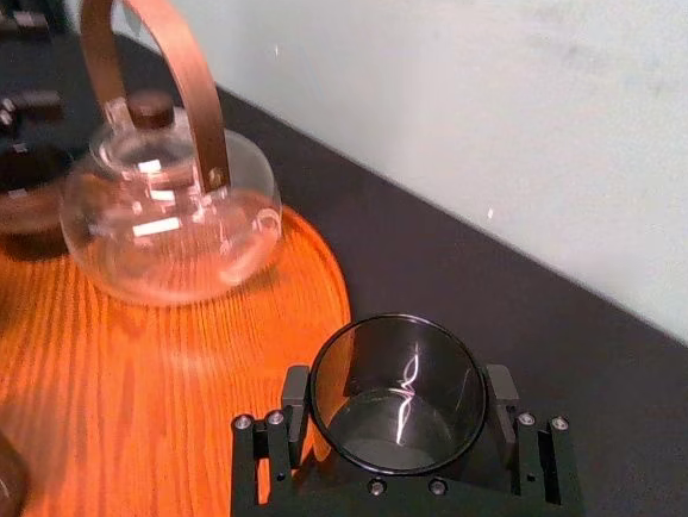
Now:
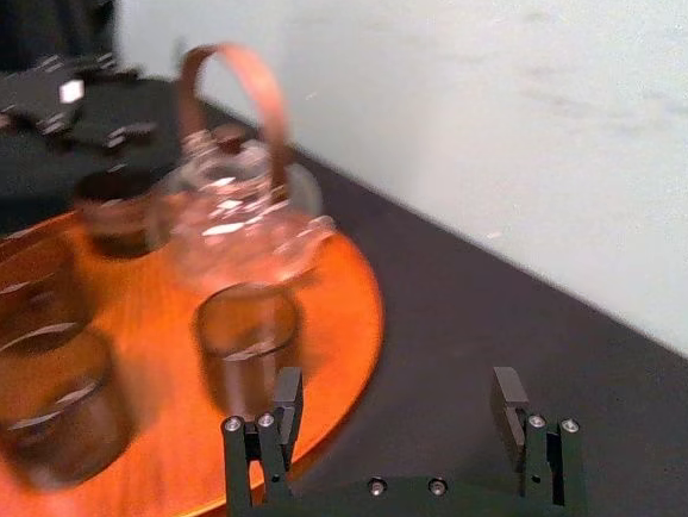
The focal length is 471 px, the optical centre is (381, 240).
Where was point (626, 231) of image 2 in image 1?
[646, 210]
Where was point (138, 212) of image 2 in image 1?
[50, 204]
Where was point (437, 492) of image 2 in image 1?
on the gripper
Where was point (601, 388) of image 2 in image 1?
[616, 404]
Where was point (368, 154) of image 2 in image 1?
[341, 118]
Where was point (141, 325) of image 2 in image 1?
[58, 346]
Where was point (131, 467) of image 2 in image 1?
out of view
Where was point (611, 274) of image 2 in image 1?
[625, 260]
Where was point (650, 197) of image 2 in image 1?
[678, 169]
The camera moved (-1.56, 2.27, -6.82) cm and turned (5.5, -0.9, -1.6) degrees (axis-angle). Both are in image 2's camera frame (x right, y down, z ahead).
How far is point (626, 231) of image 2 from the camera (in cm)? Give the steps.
Same point in image 1: (646, 210)
Lens distortion: small
Corrected for the turn = (646, 210) rotated by (-5.5, 0.9, 1.6) degrees = (656, 263)
Shift in y = 263 - 231 = 32 px
Pixels from centre = 263 - 240 = 23 px
Depth = (focal length · move down - pixels from centre · move ahead) / shift = (471 · 2.27 - 23 · (-6.82)) / 32 = (1069.17 - (-156.86)) / 32 = 1226.03 / 32 = 38.3 cm
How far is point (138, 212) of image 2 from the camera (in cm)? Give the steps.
Same point in image 1: (50, 204)
Lens distortion: small
Corrected for the turn = (50, 204) rotated by (-5.5, 0.9, 1.6) degrees = (63, 240)
Shift in x = 63 - 138 = -75 px
Pixels from centre = 63 - 381 = -318 px
Depth = (focal length · move right - pixels from centre · move ahead) / shift = (471 · (-1.56) - (-318) · (-6.82)) / (-75) = (-734.76 - 2168.76) / (-75) = -2903.52 / (-75) = 38.7 cm
